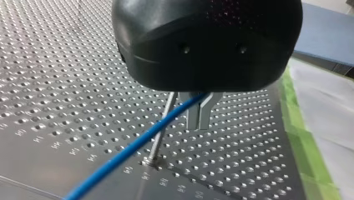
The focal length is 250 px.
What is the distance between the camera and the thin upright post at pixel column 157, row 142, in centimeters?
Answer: It's about 27.2cm away.
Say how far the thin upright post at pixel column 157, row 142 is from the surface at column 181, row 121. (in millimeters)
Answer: Approximately 98mm.
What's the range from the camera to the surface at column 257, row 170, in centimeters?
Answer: Estimated at 32.7cm.
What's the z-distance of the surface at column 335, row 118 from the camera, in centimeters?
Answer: That's 54.6cm.
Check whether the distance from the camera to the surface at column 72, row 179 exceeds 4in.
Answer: Yes
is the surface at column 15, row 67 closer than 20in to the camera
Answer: Yes
